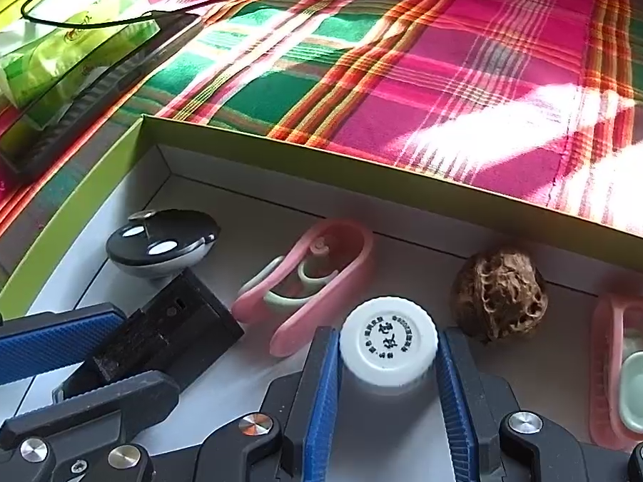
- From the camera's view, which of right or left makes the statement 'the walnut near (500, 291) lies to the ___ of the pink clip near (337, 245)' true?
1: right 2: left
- 1
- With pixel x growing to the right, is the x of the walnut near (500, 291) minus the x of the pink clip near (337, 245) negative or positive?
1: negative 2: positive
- 2
